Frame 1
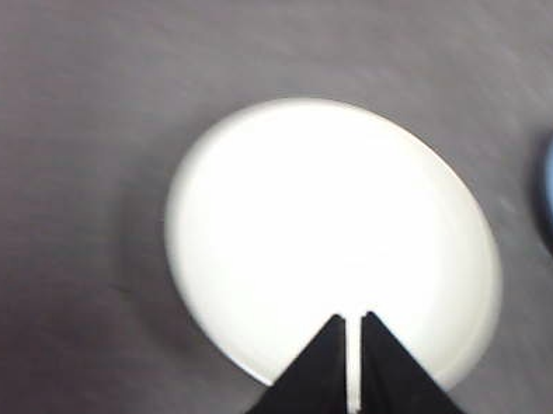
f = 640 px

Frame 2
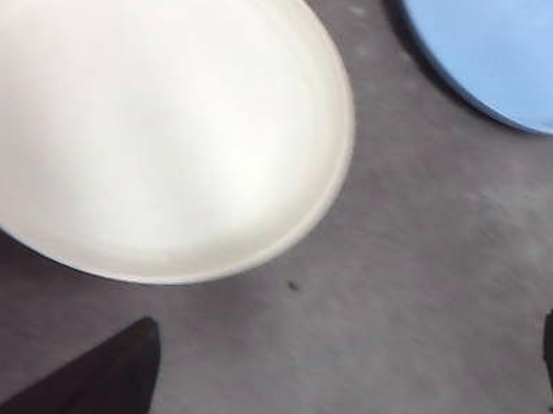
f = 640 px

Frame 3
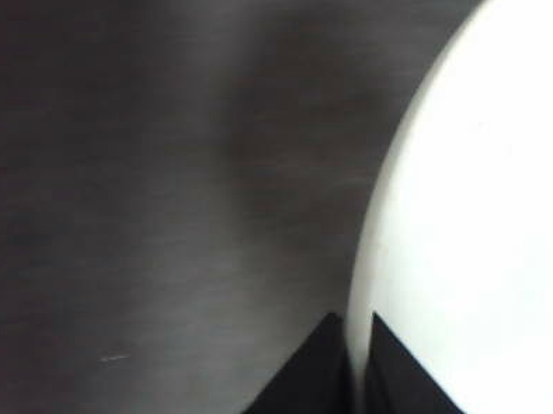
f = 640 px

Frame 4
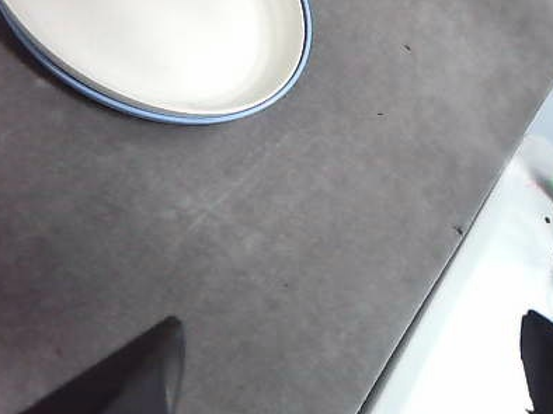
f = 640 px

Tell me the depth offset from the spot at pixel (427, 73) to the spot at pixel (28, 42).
approximately -146 mm
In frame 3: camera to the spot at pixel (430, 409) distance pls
approximately 85 mm
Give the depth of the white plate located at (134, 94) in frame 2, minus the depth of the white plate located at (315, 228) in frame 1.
-61 mm
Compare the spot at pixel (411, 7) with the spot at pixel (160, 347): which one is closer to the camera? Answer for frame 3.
the spot at pixel (160, 347)
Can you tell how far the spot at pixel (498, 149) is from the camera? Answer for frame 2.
approximately 406 mm
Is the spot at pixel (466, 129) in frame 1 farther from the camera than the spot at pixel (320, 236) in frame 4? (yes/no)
yes
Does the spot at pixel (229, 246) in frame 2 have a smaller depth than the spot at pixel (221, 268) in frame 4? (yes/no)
yes
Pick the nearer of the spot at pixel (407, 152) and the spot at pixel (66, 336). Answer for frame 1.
the spot at pixel (66, 336)
